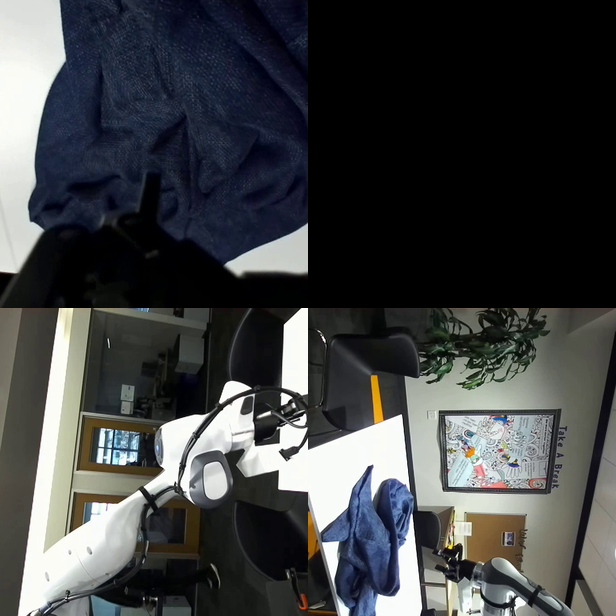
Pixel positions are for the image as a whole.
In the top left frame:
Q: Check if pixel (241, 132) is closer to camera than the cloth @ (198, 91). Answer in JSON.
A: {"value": false}
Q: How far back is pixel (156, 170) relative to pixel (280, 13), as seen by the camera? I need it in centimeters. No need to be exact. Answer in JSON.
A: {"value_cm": 18}
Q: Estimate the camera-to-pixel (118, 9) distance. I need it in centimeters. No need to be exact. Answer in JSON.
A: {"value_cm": 37}
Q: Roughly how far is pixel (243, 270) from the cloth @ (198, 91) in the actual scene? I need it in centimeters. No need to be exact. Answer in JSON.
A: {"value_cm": 45}
